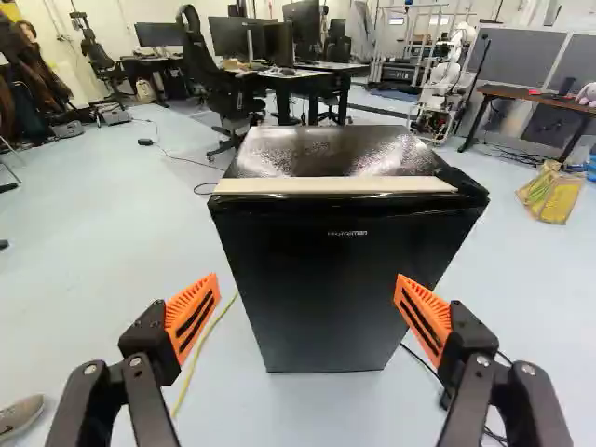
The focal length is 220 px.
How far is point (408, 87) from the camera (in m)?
4.586
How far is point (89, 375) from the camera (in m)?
0.096
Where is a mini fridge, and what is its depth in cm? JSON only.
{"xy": [326, 211], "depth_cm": 38.0}
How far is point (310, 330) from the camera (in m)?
0.643
